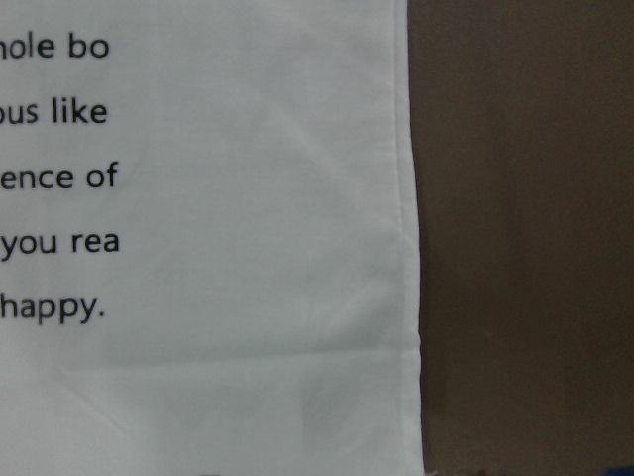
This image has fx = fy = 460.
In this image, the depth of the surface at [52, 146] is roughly 153 mm.
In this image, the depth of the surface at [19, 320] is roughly 154 mm.
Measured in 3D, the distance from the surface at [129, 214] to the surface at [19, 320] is 51 mm.
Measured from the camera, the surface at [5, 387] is 153 mm away.
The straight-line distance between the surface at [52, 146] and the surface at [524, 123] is 165 mm.
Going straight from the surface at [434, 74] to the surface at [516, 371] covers 112 mm.
